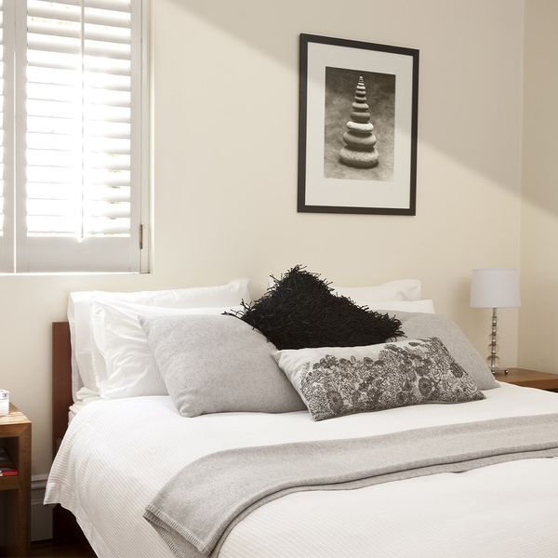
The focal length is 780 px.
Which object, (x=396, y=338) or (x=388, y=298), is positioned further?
(x=388, y=298)

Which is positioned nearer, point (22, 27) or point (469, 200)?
point (22, 27)

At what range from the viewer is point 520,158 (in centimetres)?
412

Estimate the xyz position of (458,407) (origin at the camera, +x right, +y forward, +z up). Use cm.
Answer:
(60, 260, -43)

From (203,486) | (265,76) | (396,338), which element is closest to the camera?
(203,486)

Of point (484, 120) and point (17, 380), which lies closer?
point (17, 380)

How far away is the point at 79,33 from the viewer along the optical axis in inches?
122

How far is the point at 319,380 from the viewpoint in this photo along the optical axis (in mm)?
2461

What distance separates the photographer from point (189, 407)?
2.42 m

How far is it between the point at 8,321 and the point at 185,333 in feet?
2.65

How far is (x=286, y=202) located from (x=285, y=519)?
84.7 inches

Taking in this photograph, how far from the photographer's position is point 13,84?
9.84ft

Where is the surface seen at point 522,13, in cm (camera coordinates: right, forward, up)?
(128, 409, 140)

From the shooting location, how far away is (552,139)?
3936 mm

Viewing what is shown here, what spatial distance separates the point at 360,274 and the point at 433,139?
797 millimetres

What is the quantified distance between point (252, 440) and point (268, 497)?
49 cm

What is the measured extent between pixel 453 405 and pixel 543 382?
122 cm

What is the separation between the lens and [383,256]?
3756 millimetres

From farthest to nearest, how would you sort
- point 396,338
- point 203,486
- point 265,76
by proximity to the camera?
point 265,76 → point 396,338 → point 203,486

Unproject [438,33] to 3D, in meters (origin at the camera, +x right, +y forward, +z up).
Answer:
(0.79, 3.84, 1.22)

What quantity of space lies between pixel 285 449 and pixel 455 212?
2.32 meters

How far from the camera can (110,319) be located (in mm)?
2867

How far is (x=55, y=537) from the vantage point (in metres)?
3.03
